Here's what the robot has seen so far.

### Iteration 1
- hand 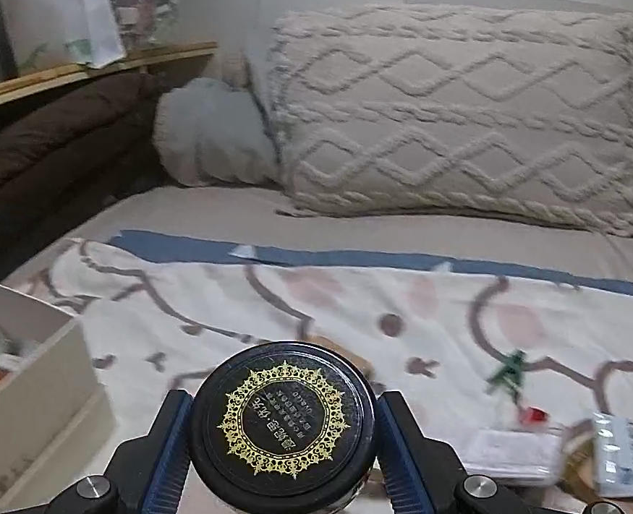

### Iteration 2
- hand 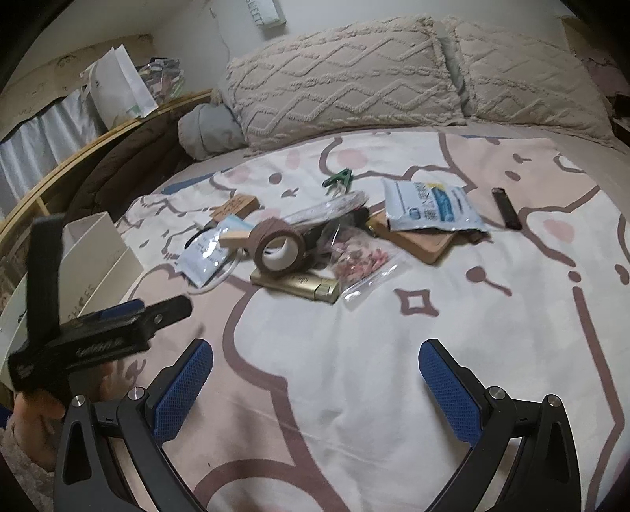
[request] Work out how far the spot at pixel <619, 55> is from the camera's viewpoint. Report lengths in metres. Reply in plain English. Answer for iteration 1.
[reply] It's about 0.569 m away.

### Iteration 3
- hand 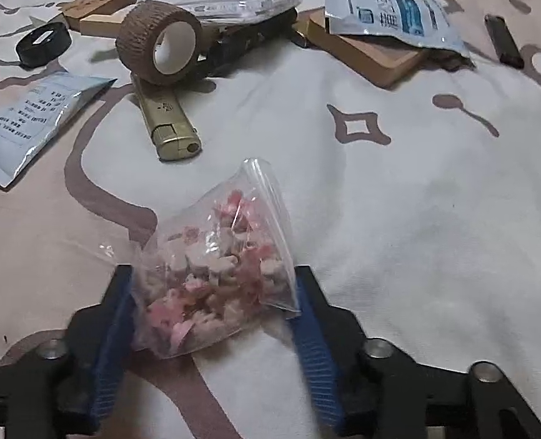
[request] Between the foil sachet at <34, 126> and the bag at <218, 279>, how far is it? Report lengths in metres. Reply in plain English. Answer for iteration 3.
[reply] Just about 0.151 m.
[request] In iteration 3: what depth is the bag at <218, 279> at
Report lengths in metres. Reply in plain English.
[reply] Somewhere near 0.104 m.
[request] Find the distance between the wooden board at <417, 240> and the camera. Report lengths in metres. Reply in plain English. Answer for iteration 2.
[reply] Maybe 0.176 m.
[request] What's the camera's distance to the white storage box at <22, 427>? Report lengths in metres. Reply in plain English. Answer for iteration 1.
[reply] Looks like 0.233 m.
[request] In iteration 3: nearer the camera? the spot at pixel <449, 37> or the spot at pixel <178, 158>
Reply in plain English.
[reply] The spot at pixel <178, 158> is the nearer one.
